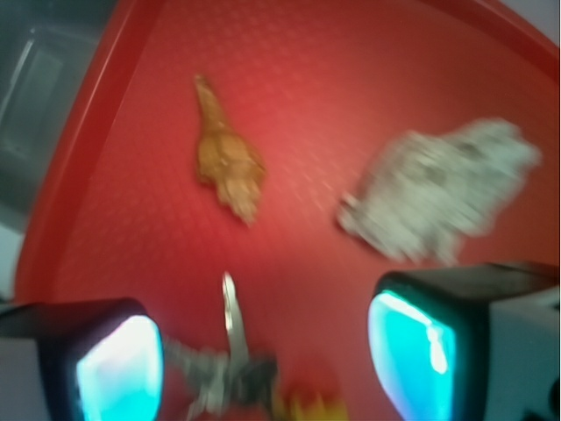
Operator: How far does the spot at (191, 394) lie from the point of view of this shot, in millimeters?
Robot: Approximately 152 millimetres.
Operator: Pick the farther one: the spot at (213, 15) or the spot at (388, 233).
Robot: The spot at (213, 15).
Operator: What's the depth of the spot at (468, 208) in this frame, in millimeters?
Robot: Approximately 138 millimetres.
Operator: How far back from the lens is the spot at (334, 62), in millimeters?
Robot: Approximately 162 millimetres.
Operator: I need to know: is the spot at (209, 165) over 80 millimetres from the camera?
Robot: Yes.
